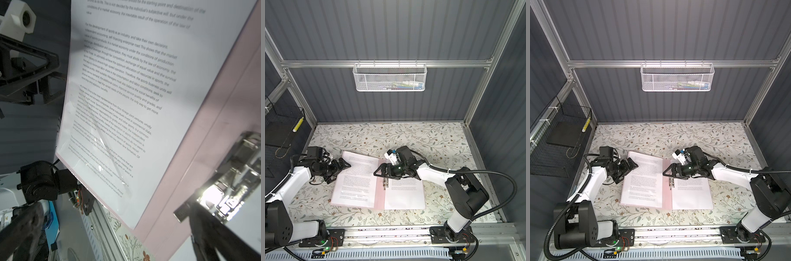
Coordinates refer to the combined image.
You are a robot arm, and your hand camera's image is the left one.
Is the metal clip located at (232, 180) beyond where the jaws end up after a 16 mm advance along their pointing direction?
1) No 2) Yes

2) Yes

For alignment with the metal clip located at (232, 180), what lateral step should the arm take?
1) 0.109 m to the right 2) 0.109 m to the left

1) 0.109 m to the right

